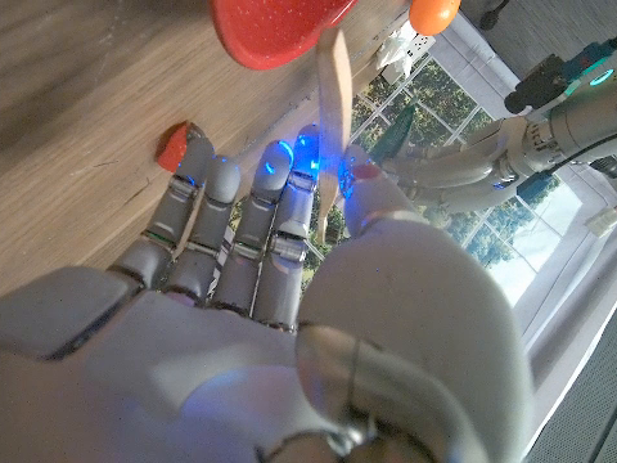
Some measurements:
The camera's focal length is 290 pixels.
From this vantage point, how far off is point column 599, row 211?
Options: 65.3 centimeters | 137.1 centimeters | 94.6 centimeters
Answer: 94.6 centimeters
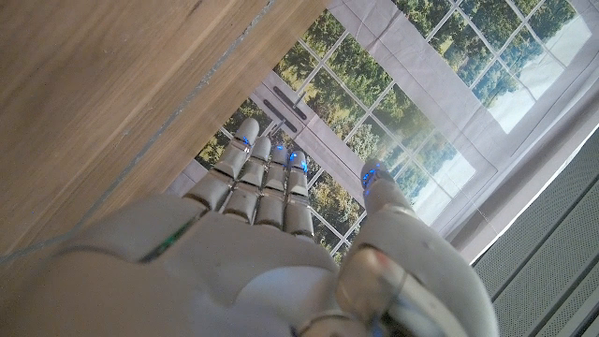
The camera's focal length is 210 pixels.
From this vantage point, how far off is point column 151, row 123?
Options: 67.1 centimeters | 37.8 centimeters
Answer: 37.8 centimeters
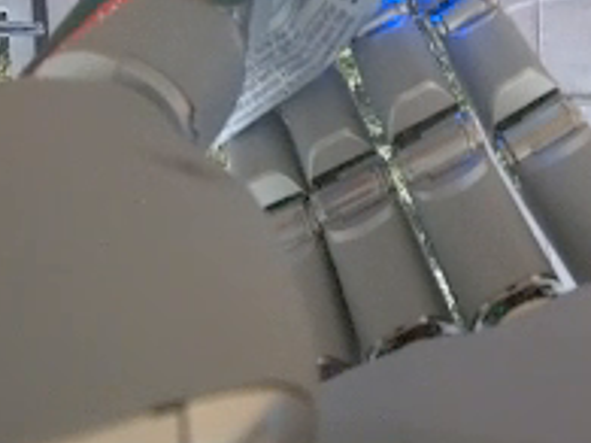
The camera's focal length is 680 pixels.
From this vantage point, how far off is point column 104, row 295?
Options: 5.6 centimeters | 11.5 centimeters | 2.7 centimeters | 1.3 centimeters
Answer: 5.6 centimeters
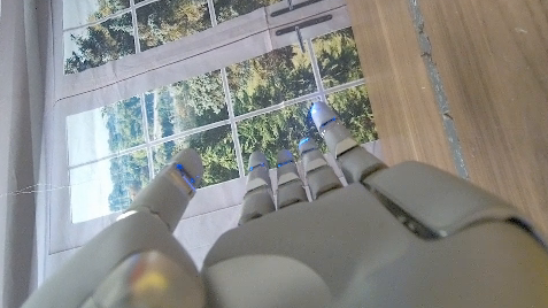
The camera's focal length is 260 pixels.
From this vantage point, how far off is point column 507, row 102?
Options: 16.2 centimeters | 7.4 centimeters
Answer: 16.2 centimeters
